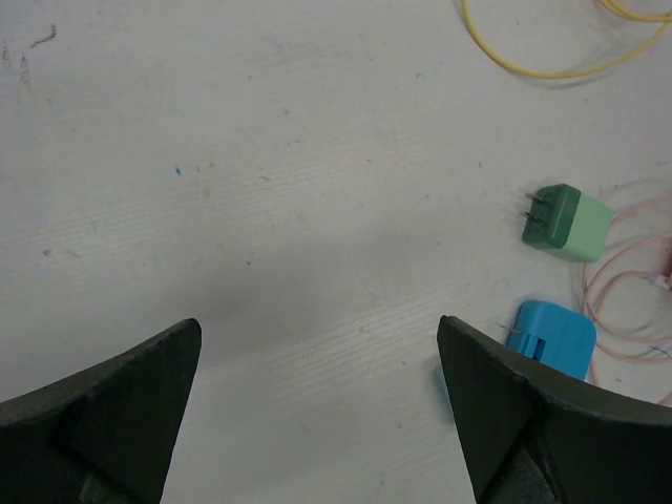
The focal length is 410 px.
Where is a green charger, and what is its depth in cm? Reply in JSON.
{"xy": [568, 225], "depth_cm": 25.7}
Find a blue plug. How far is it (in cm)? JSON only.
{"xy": [551, 335], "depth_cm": 26.7}
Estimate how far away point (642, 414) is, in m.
0.06
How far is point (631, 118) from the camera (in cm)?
30.4
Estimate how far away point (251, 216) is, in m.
0.23
